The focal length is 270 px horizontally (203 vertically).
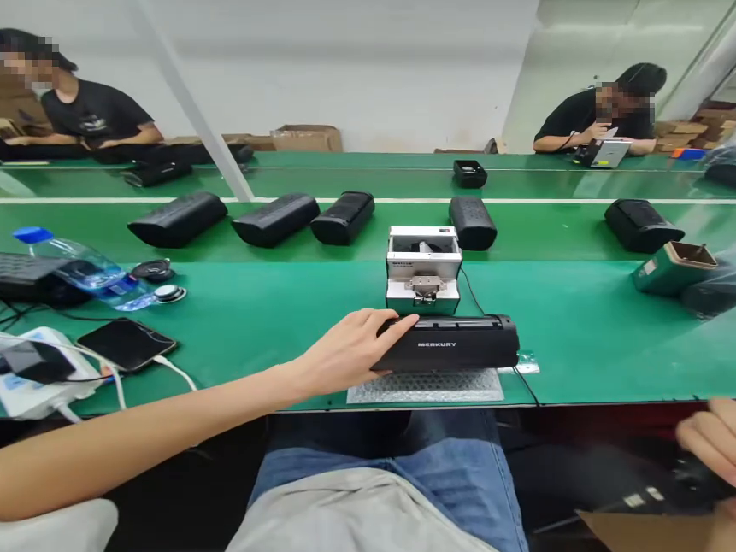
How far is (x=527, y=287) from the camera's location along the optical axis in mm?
540

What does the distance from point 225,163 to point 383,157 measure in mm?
743

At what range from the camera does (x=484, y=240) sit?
625 mm

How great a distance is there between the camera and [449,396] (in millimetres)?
378

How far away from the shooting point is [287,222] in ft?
2.424

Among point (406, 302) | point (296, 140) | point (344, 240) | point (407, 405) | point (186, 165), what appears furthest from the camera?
point (296, 140)

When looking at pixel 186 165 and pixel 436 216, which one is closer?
pixel 436 216

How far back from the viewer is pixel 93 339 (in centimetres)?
55.2

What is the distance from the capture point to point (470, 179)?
0.992 meters

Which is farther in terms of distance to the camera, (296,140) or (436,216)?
(296,140)

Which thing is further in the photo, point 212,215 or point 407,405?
point 212,215

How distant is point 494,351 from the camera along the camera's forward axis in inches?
13.54

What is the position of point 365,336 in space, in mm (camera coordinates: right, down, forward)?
(0, 100, 343)

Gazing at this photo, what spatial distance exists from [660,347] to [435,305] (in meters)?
0.428

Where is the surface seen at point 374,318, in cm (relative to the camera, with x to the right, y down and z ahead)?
(1.1, 7.4, 35.6)

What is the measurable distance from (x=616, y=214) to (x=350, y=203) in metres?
0.773

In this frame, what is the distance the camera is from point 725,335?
0.401 m

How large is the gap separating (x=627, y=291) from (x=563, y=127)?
1.531 metres

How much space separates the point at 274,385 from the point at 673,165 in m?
2.401

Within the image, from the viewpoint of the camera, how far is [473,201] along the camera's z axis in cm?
69.5

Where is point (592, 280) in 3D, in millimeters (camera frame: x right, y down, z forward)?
(527, 15, 552)

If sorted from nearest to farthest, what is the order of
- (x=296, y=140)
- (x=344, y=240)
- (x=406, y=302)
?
(x=406, y=302) < (x=344, y=240) < (x=296, y=140)

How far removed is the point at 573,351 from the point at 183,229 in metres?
0.953
